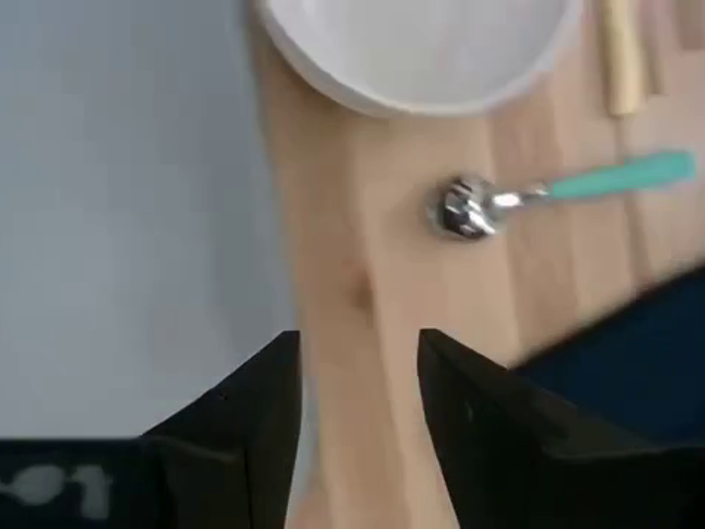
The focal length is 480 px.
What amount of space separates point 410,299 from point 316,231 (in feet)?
0.218

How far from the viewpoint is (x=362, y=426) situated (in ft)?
0.867

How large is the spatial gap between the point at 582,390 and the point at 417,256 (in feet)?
0.431

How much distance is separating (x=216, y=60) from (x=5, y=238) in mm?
131

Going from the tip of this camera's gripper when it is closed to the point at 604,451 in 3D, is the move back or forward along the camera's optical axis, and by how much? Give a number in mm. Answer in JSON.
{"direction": "back", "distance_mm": 52}

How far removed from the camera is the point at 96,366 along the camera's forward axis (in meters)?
0.220

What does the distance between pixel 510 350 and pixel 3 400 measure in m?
0.271

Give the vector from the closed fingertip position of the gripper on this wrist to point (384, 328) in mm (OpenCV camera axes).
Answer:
(14, 16, 158)

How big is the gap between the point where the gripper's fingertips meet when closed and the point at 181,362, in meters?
0.153

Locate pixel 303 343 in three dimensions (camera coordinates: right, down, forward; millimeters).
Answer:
(-27, 42, 253)

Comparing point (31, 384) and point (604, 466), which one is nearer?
point (604, 466)

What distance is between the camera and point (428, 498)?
0.278 m

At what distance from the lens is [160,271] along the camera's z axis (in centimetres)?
22.9

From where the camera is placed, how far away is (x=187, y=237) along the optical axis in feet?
0.762

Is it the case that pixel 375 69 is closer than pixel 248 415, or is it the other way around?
pixel 248 415

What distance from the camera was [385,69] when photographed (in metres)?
0.267

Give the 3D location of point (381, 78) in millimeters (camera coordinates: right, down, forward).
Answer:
(15, -103, 266)

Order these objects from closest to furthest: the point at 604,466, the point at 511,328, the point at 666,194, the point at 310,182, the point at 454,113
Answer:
the point at 604,466
the point at 454,113
the point at 310,182
the point at 511,328
the point at 666,194

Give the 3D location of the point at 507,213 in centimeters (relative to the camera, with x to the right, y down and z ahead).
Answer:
(9.2, -3.0, 29.2)

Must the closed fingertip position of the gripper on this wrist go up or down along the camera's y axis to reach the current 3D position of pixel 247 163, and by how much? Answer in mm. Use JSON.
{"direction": "up", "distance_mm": 70}

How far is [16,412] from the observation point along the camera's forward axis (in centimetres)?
20.9

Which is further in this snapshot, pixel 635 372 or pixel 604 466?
pixel 635 372

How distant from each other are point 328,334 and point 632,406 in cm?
20.1

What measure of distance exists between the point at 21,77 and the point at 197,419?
0.224m

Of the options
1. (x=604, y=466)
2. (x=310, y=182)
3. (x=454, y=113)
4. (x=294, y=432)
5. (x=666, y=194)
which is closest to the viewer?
(x=604, y=466)

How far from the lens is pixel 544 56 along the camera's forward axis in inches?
8.21

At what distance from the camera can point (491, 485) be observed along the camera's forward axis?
73 millimetres
